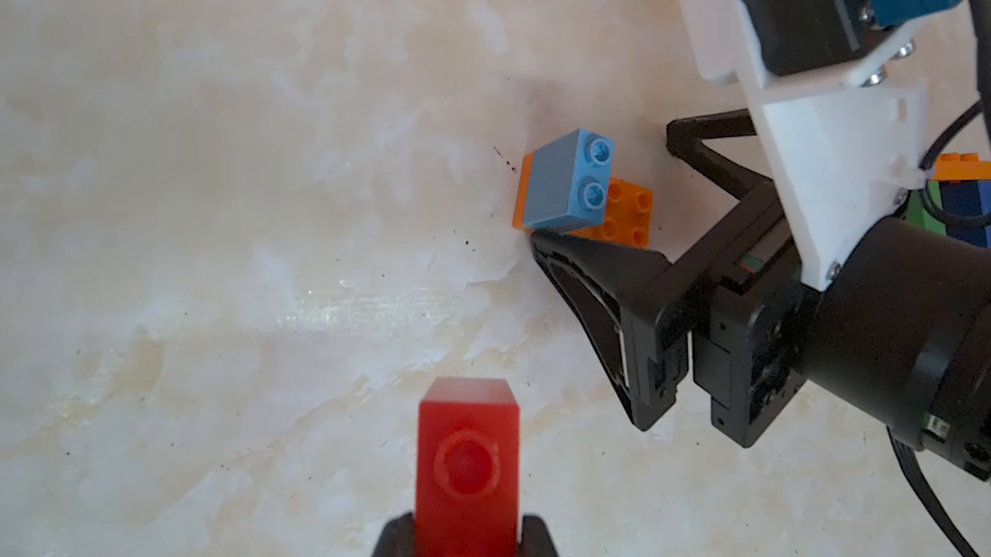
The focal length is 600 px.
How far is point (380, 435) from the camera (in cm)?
23.5
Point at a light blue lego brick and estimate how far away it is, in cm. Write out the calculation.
Position in the image: (572, 164)
Endpoints: (562, 229), (577, 130)
Size in the image = √((577 - 562)² + (229 - 130)²) = 100 px
True size ≈ 3.7 cm
Distance = focal length × true size / size in the image = 600 × 3.7 / 100 = 22.2 cm
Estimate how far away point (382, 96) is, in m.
0.25
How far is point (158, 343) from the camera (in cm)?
21.3
